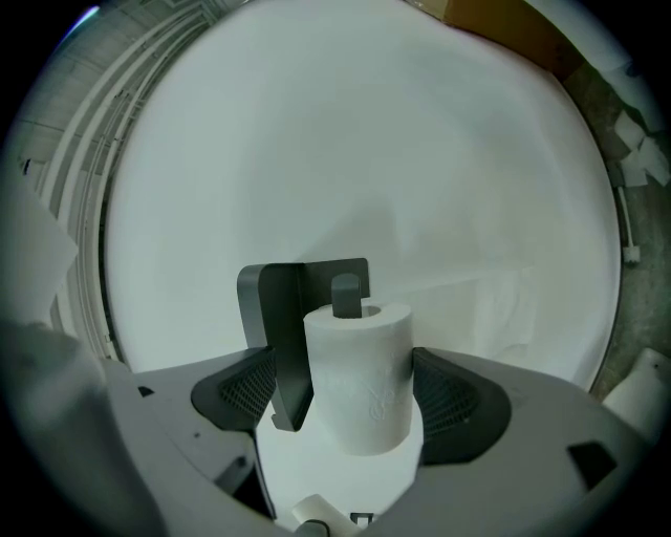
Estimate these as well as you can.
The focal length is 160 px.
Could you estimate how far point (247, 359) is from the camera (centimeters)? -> 6.0
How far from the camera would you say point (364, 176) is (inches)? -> 7.0
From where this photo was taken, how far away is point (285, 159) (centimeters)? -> 19.3
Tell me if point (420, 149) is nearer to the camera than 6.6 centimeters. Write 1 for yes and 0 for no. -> 0
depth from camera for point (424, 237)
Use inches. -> 6.8
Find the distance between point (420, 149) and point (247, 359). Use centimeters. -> 26.6
